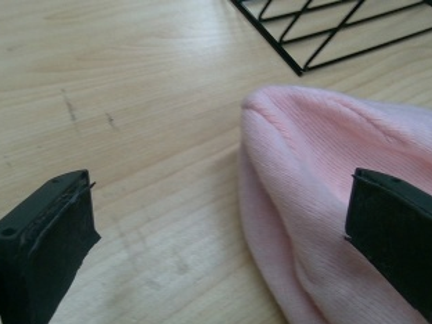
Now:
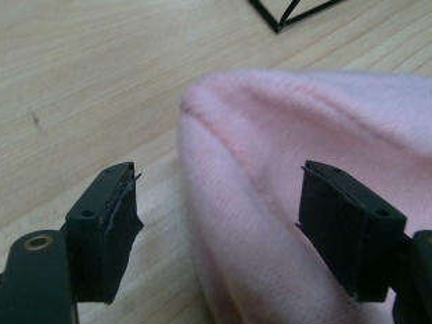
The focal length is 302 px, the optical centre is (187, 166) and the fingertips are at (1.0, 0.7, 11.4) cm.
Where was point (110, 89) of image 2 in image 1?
[170, 103]
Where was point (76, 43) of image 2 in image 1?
[144, 68]
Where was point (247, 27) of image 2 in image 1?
[276, 69]
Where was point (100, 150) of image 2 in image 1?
[162, 146]
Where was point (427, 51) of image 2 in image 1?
[416, 100]
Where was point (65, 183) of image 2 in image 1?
[132, 168]
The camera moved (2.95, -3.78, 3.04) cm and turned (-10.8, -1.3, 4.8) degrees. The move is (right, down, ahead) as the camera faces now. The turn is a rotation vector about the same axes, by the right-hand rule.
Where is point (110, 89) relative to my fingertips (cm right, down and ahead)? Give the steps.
Same point in image 1: (170, 103)
Lens distortion: small
With the camera's turn undone = (170, 103) rotated by (10.8, 1.3, -4.8) degrees = (168, 42)
Disparity in x = 168 - 110 = 58 px
Pixels from centre = 168 - 187 = -19 px
Depth = (focal length * move right - pixels from centre * move ahead) / disparity = (302 * 2.95 - (-19) * 3.04) / 58 = (890.9 - (-57.76)) / 58 = 948.66 / 58 = 16.4 cm
Right of the camera = (x - centre x) * depth / focal length = (110 - 187) * 16.4 / 302 = -4.2 cm
Down from the camera = (y - centre y) * depth / focal length = (89 - 166) * 16.4 / 302 = -4.2 cm
Offset = (right, down, depth) - fingertips = (-4.2, -4.2, 16.4) - (1.0, 0.7, 11.4) = (-5.2, -4.9, 5.0) cm
Between the fingers? no
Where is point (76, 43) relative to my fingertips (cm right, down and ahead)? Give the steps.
Same point in image 1: (144, 68)
Lens distortion: small
With the camera's turn undone = (144, 68) rotated by (10.8, 1.3, -4.8) degrees = (136, 5)
Disparity in x = 136 - 76 = 60 px
Pixels from centre = 136 - 187 = -51 px
Depth = (focal length * move right - pixels from centre * move ahead) / disparity = (302 * 2.95 - (-51) * 3.04) / 60 = (890.9 - (-155.04)) / 60 = 1045.94 / 60 = 17.4 cm
Right of the camera = (x - centre x) * depth / focal length = (76 - 187) * 17.4 / 302 = -6.4 cm
Down from the camera = (y - centre y) * depth / focal length = (43 - 166) * 17.4 / 302 = -7.1 cm
Offset = (right, down, depth) - fingertips = (-6.4, -7.1, 17.4) - (1.0, 0.7, 11.4) = (-7.4, -7.8, 6.0) cm
Between the fingers? no
